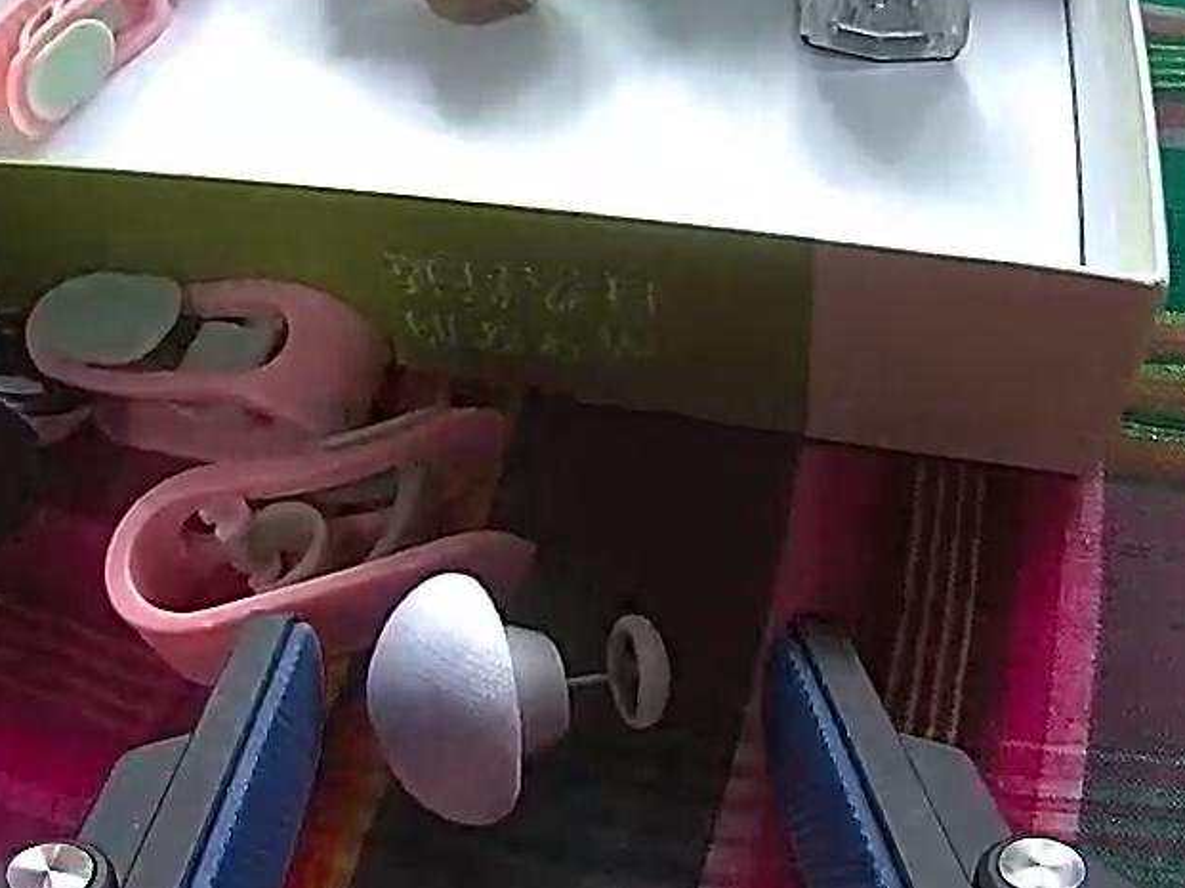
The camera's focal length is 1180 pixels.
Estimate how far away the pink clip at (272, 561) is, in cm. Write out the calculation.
Physical size ≈ 4.6 cm
Opposite edges: (112, 602), (485, 507)
Apparent size = sqrt((485 - 112)^2 + (602 - 507)^2) = 385 px
Distance = focal length * physical size / apparent size = 1180 * 4.6 / 385 = 14.1 cm
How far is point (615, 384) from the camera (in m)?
0.14
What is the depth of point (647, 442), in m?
0.15
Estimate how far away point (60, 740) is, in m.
0.13
